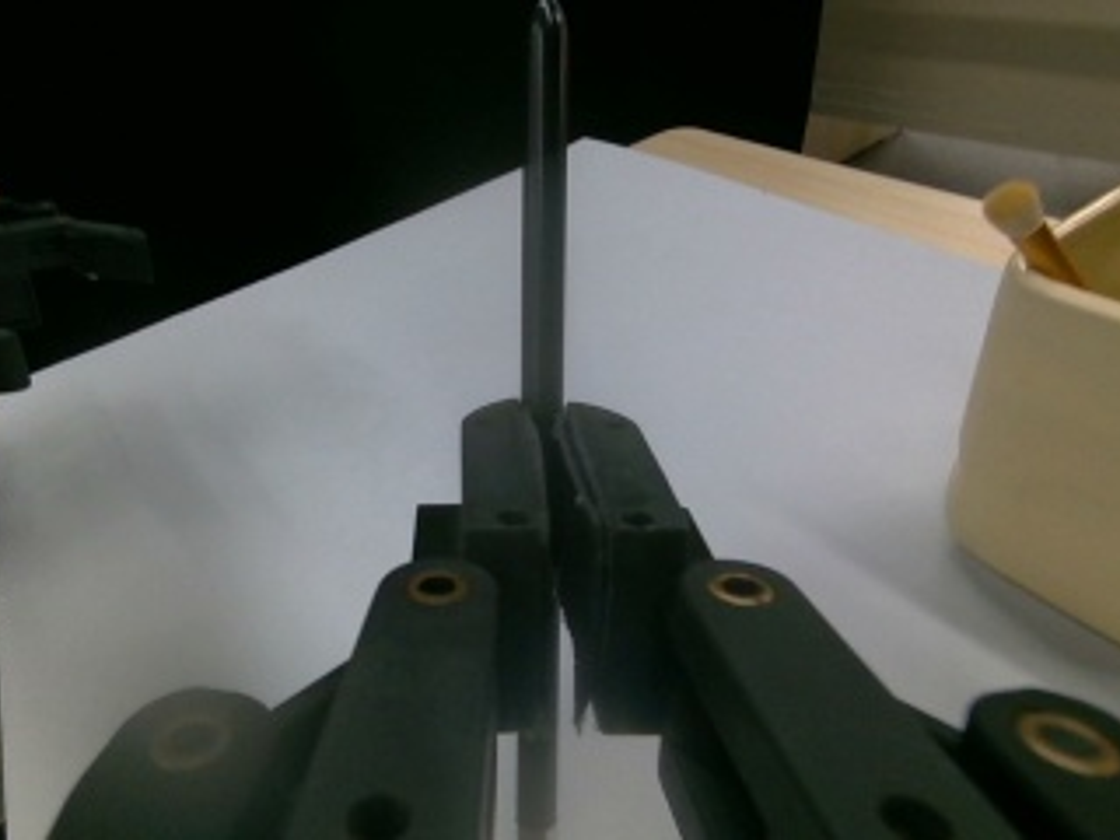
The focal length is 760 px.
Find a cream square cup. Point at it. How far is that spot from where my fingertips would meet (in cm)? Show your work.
Where the fingertips would meet: pixel (534, 461), depth ≈ 11.2 cm
Cream square cup: pixel (1079, 498), depth ≈ 21.0 cm
Forward = object depth - fingertip depth = 21.0 - 11.2 = 9.8 cm
Right of the fingertips ≈ 16.0 cm
Down from the fingertips ≈ 1.6 cm
Straight-line distance = √(forward² + right² + down²) = √(9.8² + 16.0² + 1.6²) = 18.8 cm
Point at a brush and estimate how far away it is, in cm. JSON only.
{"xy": [1013, 201], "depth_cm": 19.1}
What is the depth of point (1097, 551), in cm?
21.3
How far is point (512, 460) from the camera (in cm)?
8.2
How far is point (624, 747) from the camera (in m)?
0.235
